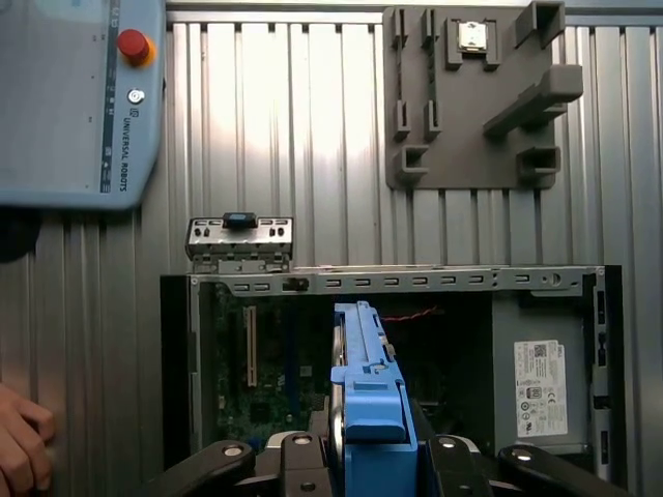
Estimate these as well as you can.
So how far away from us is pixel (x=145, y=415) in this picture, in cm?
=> I'd say 46.8 cm.
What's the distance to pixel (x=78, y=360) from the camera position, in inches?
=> 18.3 in or so.
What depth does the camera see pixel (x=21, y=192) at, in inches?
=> Its depth is about 17.1 in.
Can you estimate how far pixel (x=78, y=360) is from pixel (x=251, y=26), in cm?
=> My estimate is 44.0 cm.
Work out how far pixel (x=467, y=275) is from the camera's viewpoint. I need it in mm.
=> Somewhere near 316 mm.
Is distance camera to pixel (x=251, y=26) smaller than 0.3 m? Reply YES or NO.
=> NO
